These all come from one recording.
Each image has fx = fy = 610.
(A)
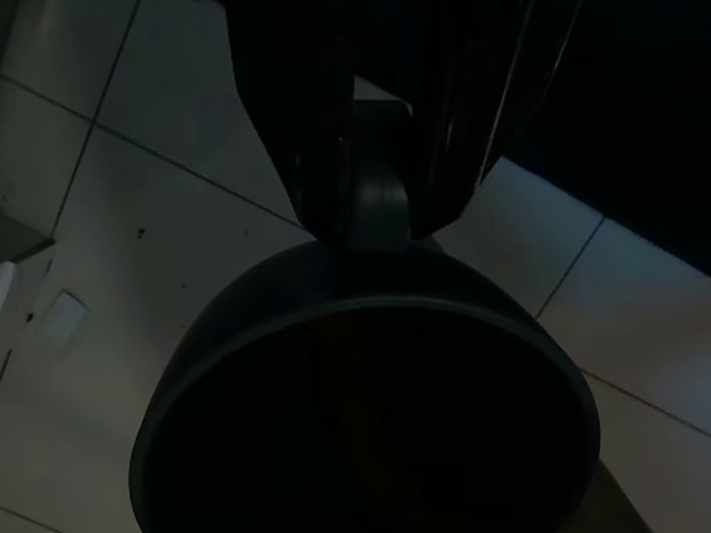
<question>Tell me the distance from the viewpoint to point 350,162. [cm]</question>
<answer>Maybe 9 centimeters.</answer>
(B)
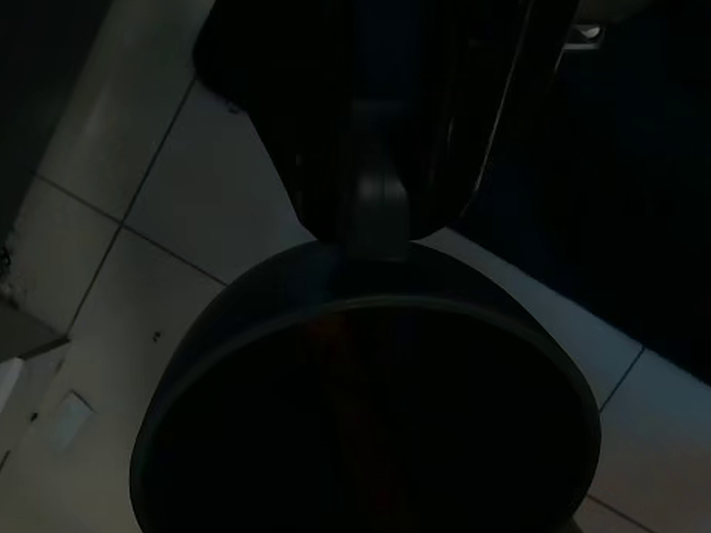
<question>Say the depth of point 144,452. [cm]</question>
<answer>I'd say 9 centimeters.</answer>
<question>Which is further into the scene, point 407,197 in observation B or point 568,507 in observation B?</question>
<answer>Point 568,507 in observation B, by depth.</answer>
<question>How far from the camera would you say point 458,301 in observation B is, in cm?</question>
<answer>8 centimeters from the camera.</answer>
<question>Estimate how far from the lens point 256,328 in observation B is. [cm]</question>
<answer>About 7 centimeters from the camera.</answer>
